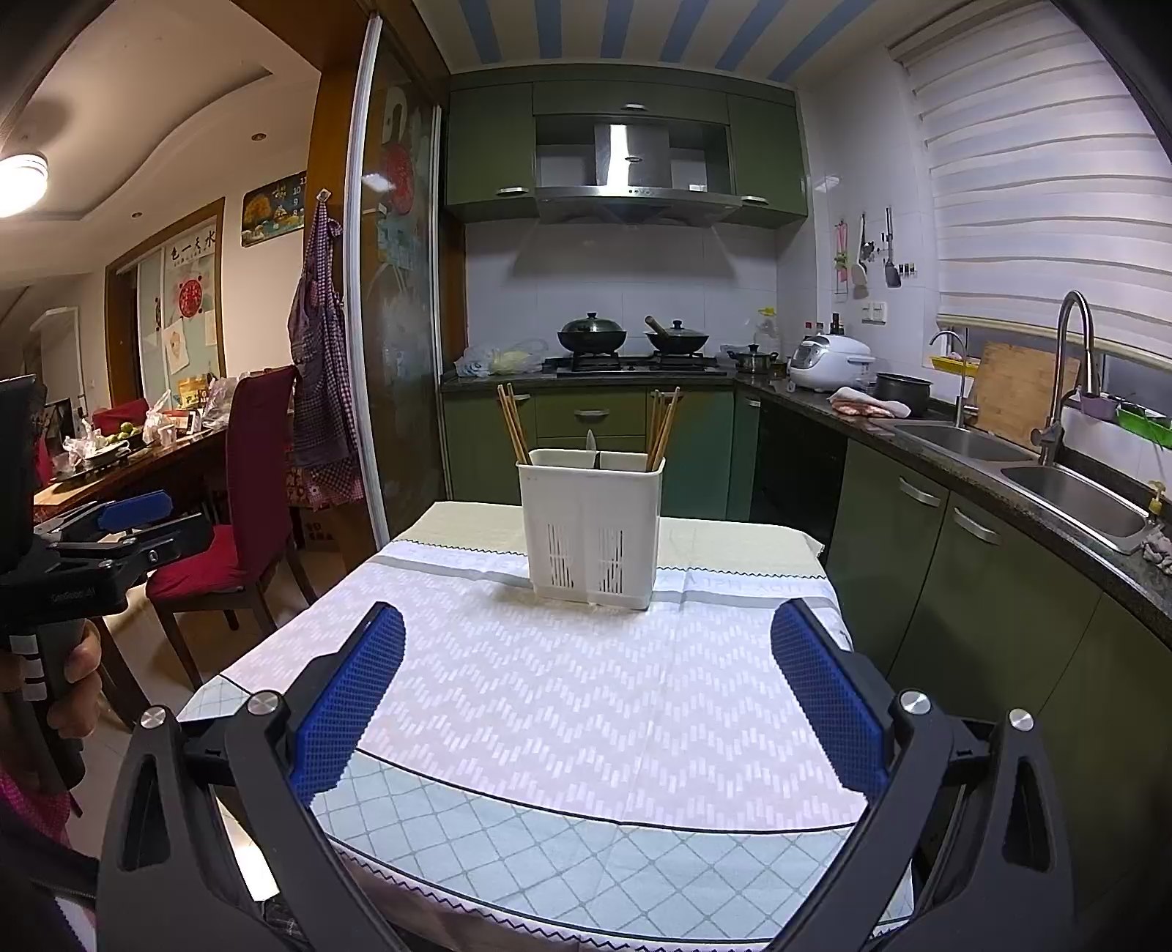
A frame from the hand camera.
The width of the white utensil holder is 14cm.
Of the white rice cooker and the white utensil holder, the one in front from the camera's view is the white utensil holder.
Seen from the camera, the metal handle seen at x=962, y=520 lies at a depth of 61cm.
